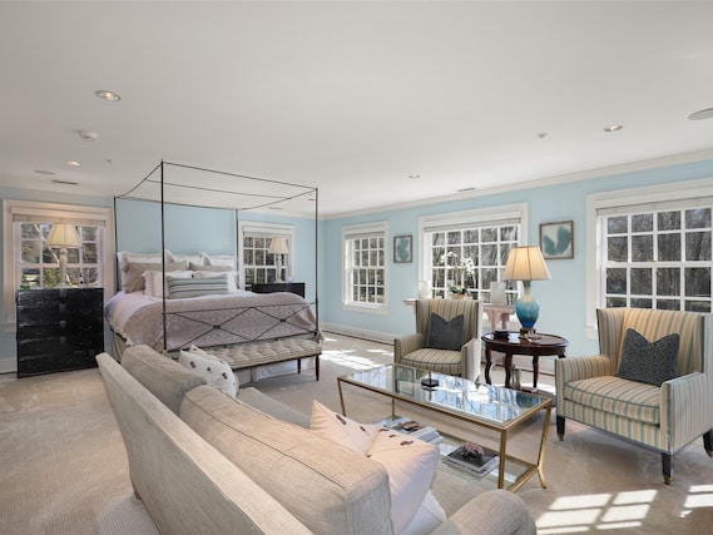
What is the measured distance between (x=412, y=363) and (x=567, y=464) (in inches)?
55.0

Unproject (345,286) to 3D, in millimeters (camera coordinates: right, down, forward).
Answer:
(-227, 362, 7516)

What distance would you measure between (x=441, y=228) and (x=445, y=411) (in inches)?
157

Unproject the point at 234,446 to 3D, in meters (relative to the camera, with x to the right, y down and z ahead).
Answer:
(-0.31, 0.46, 0.98)

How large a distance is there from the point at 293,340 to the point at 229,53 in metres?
3.11

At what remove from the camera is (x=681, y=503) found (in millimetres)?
2162

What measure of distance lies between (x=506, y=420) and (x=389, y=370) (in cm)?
125

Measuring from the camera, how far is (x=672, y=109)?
2.77m

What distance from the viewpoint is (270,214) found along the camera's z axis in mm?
6984

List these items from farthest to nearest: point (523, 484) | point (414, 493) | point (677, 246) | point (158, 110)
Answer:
1. point (677, 246)
2. point (158, 110)
3. point (523, 484)
4. point (414, 493)

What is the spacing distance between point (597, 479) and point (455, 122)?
2530 mm

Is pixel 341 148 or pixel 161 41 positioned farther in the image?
pixel 341 148

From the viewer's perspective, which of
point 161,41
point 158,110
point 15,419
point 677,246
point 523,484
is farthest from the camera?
point 677,246

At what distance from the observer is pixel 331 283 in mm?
7791

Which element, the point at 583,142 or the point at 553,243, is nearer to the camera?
the point at 583,142

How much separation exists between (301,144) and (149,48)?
161 centimetres

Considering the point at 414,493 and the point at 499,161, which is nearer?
the point at 414,493

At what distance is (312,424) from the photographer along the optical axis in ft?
3.98

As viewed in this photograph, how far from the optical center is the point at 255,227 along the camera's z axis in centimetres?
676

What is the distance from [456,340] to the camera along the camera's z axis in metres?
3.83

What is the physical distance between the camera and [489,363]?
3770mm

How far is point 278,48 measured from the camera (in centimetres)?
193

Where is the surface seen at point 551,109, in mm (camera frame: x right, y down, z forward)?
(1345, -1091, 2739)
